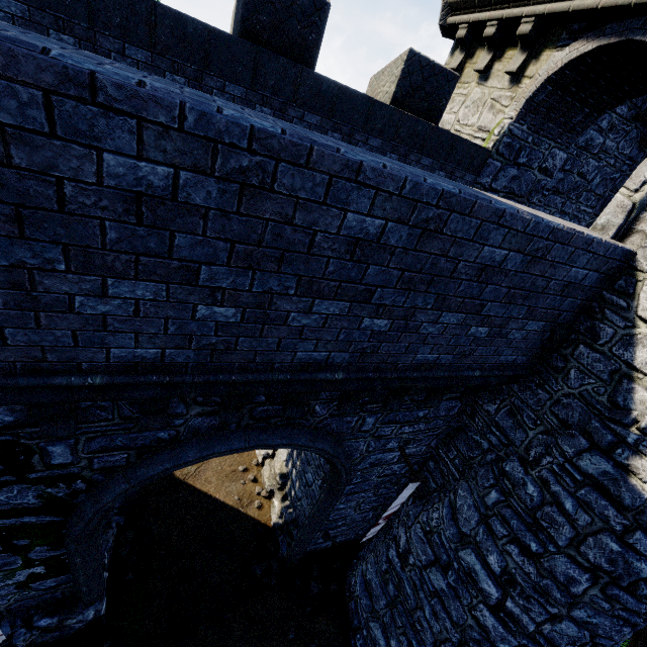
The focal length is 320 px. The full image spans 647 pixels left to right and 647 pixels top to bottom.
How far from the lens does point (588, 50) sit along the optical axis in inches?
223

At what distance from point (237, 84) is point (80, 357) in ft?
15.1

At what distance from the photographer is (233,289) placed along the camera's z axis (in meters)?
3.07

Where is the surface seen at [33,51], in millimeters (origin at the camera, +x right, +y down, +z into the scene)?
(-1596, -1501, 1782)

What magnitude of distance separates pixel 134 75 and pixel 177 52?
3384 millimetres

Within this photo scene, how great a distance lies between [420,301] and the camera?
403 centimetres

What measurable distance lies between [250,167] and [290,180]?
334mm

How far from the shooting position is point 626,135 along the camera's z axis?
10211 mm

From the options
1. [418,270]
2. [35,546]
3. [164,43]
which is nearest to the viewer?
[418,270]

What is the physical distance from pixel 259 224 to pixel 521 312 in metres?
4.21

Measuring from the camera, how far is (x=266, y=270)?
3061mm

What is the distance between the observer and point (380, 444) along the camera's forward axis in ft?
23.6

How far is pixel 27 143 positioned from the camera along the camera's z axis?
1.99 meters

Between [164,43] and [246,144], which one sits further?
[164,43]

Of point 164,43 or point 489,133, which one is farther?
point 489,133

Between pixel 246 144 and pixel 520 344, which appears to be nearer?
pixel 246 144

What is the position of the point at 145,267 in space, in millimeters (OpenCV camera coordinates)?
(-1476, -464, 2676)

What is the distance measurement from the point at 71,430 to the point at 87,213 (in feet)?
9.46

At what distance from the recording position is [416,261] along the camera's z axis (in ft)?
11.8

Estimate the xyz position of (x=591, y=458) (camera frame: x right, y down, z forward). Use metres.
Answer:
(4.31, 2.17, 5.20)

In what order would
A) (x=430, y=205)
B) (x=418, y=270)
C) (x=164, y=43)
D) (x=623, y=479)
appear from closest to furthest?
(x=430, y=205)
(x=418, y=270)
(x=164, y=43)
(x=623, y=479)

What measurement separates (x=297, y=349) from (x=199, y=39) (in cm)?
462

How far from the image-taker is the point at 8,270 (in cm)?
237
